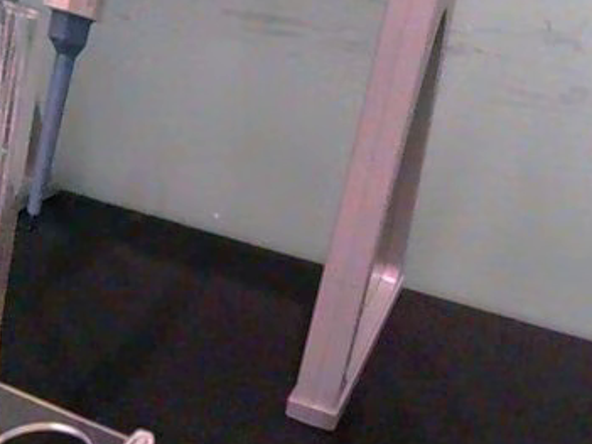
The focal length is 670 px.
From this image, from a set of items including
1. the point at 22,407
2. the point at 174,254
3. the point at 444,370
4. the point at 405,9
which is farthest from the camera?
the point at 174,254

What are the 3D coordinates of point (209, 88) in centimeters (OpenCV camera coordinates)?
(-6.1, -9.4, 48.0)

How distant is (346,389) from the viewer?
0.335 m

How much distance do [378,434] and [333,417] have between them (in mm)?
27

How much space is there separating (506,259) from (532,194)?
4.7 centimetres

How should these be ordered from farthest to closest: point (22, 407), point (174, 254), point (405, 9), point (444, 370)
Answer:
1. point (174, 254)
2. point (444, 370)
3. point (405, 9)
4. point (22, 407)

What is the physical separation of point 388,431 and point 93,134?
330mm

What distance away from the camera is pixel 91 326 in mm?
371

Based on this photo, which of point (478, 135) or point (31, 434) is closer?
point (31, 434)

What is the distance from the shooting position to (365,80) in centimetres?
44.5

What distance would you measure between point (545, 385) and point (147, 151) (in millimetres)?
327

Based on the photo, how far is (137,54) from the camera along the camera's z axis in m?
0.490

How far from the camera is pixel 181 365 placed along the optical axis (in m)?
0.351

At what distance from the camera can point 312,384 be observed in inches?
12.52

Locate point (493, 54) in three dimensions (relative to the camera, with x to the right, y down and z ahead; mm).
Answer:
(120, -101, 407)

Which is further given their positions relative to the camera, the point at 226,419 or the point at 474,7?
the point at 474,7

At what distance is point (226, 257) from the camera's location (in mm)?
473

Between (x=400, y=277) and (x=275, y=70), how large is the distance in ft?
0.540

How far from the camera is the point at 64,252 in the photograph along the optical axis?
44.4 cm

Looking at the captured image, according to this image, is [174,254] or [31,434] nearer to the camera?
[31,434]

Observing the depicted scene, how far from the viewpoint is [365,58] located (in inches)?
17.31

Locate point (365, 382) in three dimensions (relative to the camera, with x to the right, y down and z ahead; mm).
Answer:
(38, 89, 361)

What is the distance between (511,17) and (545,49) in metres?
0.028
